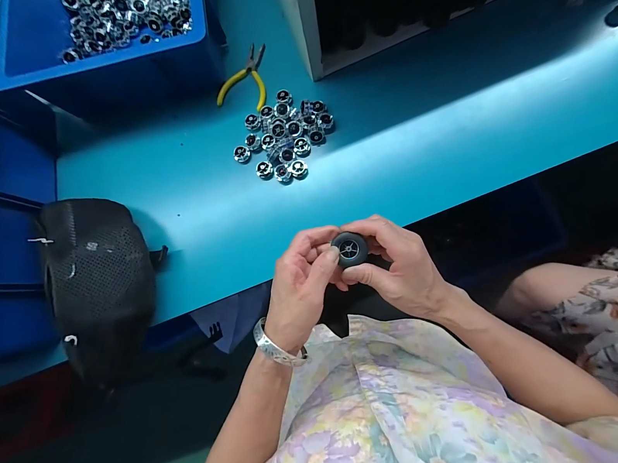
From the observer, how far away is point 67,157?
494mm

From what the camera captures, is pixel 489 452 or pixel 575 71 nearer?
pixel 489 452

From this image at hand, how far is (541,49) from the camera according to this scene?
40.6cm

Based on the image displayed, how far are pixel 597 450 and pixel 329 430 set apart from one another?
19.0 cm

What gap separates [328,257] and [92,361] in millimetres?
335

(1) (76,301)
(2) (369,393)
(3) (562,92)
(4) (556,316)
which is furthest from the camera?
(4) (556,316)

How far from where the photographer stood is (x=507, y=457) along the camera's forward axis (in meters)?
0.188

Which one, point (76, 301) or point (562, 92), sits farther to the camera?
point (562, 92)

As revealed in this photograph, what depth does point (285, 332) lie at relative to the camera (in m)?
0.257

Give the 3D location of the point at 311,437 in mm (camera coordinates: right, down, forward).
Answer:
(2, 176, 239)

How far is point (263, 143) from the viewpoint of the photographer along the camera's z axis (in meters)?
0.436

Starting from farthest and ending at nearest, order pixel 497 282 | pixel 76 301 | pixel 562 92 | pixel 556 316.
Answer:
pixel 497 282 > pixel 556 316 > pixel 562 92 > pixel 76 301

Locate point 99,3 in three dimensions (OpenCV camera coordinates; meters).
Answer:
(-0.376, -0.409, 0.502)

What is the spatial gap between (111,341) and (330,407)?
293 millimetres

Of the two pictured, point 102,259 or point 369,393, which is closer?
point 369,393

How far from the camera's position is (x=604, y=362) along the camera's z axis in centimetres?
52.5

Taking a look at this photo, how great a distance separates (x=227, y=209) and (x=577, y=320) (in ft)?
2.290

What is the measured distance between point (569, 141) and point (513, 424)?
0.371 meters

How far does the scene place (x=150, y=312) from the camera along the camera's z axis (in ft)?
1.324

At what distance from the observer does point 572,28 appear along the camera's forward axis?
1.318 feet

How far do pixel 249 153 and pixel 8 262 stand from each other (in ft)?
1.157

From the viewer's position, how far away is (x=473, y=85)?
0.421 meters

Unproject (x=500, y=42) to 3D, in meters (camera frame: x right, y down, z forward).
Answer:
(0.288, -0.284, 0.419)
